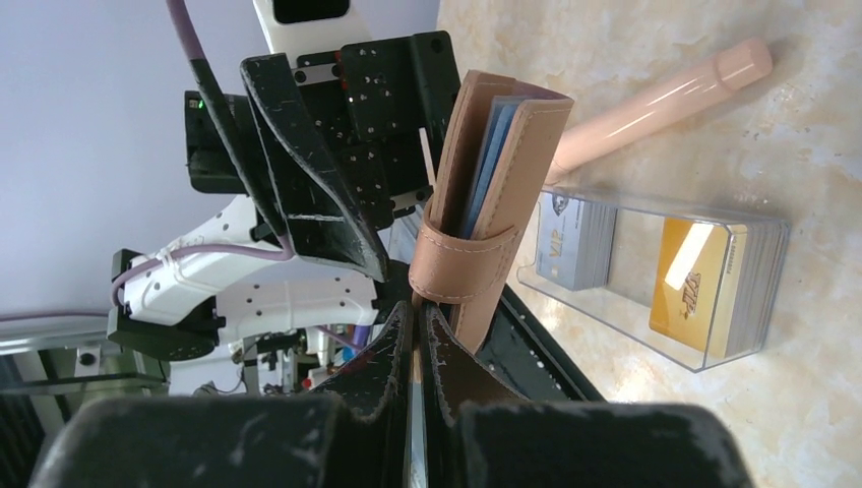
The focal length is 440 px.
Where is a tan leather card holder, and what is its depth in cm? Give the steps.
Pixel: (458, 266)
Edges: (435, 192), (525, 226)
Span in pixels = sqrt((525 - 435)^2 + (226 - 192)^2) = 96 px
True span ≈ 3.0 cm
Distance = focal length * true span / span in pixels = 440 * 3.0 / 96 = 13.8 cm
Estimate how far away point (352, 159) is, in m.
0.239
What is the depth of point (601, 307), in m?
0.421
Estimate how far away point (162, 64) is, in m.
0.628
